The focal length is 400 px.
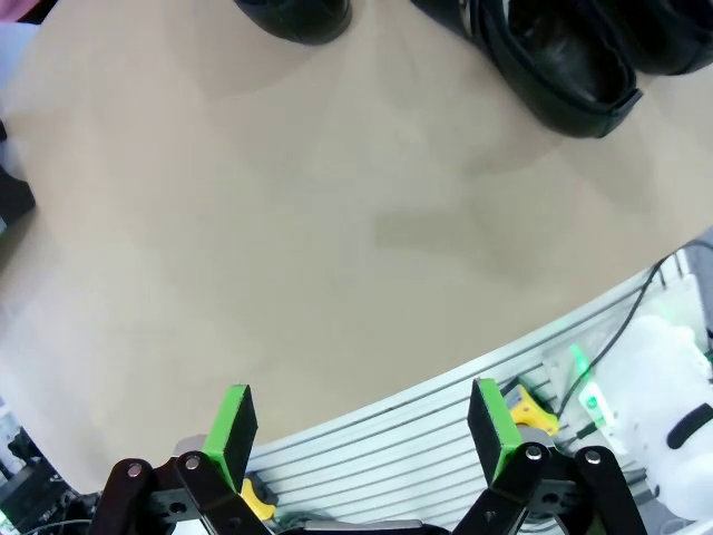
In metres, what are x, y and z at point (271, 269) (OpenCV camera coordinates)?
(-0.077, -0.006, 0.360)

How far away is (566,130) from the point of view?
9.24 inches

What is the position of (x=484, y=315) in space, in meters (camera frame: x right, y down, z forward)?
(0.110, 0.035, 0.336)

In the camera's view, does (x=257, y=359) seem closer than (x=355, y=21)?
No

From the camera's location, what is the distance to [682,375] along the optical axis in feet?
1.059

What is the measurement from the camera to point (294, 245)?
349mm

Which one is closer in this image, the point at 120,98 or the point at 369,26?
the point at 369,26

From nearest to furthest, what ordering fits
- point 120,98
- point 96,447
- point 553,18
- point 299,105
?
point 553,18
point 299,105
point 120,98
point 96,447

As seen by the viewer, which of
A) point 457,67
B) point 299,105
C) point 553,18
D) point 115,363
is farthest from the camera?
point 115,363

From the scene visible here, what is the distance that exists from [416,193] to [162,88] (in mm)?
257

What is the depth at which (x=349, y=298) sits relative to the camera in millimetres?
354

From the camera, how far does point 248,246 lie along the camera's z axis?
35.7 cm

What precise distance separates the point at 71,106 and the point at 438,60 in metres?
0.390

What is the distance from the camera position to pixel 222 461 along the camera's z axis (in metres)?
0.090

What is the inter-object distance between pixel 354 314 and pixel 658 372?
340mm

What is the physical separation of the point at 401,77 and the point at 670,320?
17.43 inches

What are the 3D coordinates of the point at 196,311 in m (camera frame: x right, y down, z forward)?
(-0.163, 0.036, 0.391)

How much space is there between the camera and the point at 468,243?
320 millimetres

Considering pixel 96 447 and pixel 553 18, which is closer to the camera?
pixel 553 18

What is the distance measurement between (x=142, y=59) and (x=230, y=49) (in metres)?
0.102

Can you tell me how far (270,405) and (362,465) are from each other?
26.2 centimetres

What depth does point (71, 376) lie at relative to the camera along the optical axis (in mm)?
478

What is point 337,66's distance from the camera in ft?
0.964
